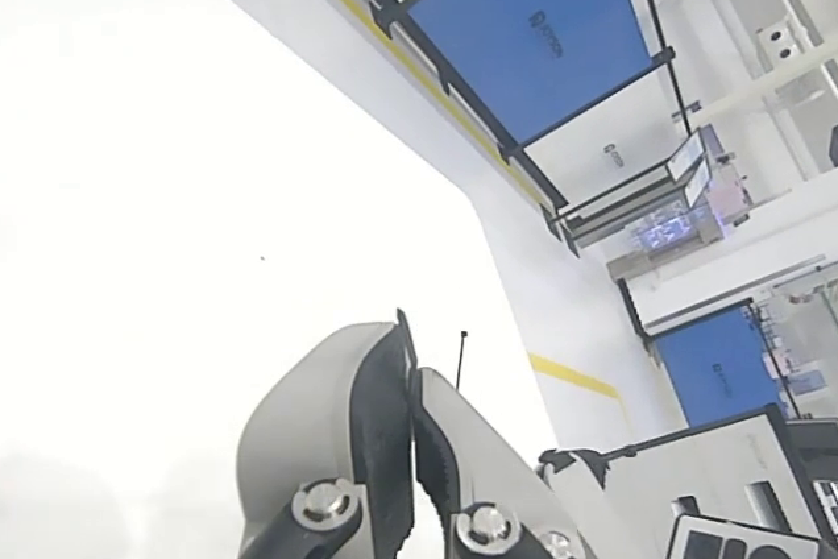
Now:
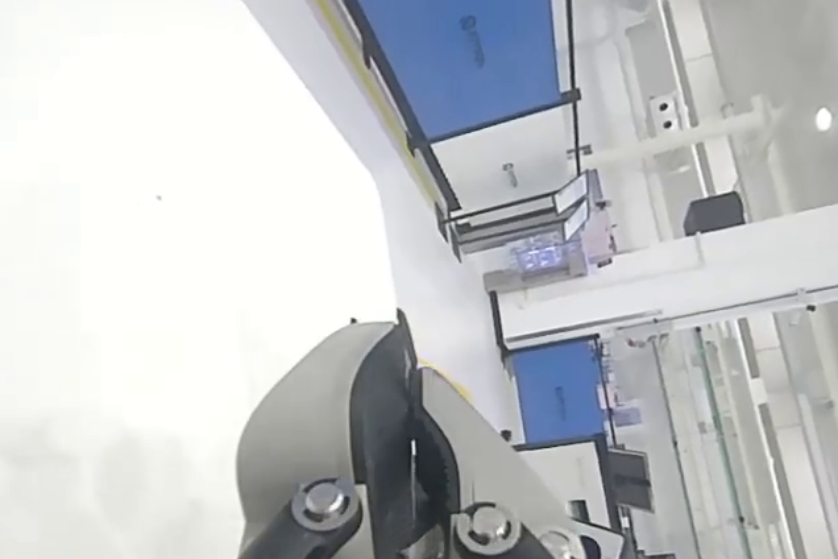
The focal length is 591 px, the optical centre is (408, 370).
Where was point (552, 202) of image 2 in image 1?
[666, 171]
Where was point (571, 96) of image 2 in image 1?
[663, 57]
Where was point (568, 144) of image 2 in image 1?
[671, 107]
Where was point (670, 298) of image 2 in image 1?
[831, 240]
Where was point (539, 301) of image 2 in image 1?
[674, 277]
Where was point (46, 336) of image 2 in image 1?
[181, 399]
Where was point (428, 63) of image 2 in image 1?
[506, 70]
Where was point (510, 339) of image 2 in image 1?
[649, 324]
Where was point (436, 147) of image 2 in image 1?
[530, 149]
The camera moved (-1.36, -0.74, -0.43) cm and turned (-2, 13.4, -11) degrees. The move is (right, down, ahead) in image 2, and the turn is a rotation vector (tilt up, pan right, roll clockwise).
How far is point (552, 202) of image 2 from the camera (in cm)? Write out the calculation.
In image 1: (666, 171)
Lens distortion: small
With the camera's turn undone = (666, 171) rotated by (2, -13.4, 11) degrees = (549, 201)
Parallax in x = 549 - 552 = -3 px, too small to triangulate
Depth by eye ≈ 364.8 cm
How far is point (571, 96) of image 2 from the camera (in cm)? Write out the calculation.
In image 1: (663, 57)
Lens distortion: small
With the camera's turn undone = (663, 57) rotated by (2, -13.4, 11) degrees = (567, 95)
Parallax in x = 567 - 571 = -4 px, too small to triangulate
Depth by eye ≈ 293.7 cm
